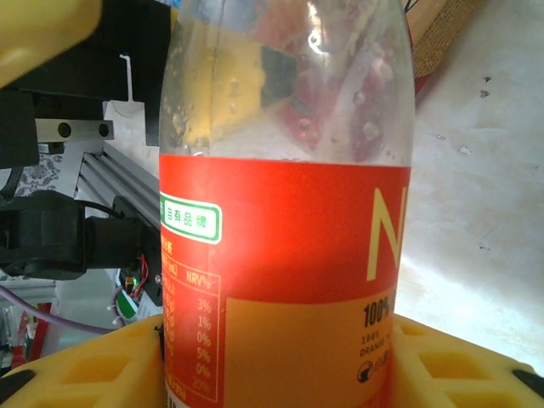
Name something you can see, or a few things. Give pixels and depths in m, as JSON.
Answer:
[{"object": "orange-juice bottle", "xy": [280, 255], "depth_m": 0.057}]

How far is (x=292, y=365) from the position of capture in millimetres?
60

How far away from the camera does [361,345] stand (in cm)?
6.3

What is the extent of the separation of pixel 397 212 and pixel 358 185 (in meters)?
0.013

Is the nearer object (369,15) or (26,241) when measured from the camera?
(369,15)

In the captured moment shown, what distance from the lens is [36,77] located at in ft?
0.374

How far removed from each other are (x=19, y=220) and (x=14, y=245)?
2.4 centimetres

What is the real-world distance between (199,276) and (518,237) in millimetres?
170

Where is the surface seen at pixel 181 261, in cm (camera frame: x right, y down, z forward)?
(-1.7, 1.0, 6.4)

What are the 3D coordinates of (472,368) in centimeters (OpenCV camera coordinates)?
(4.1, 3.3, 6.7)

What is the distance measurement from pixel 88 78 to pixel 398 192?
13.0cm

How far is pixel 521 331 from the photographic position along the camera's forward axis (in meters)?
0.160

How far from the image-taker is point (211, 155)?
5.9 cm

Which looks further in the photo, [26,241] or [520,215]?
[26,241]

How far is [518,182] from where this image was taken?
6.54 inches

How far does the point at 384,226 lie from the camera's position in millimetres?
62

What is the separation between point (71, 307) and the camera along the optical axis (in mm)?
626

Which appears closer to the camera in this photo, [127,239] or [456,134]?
[456,134]
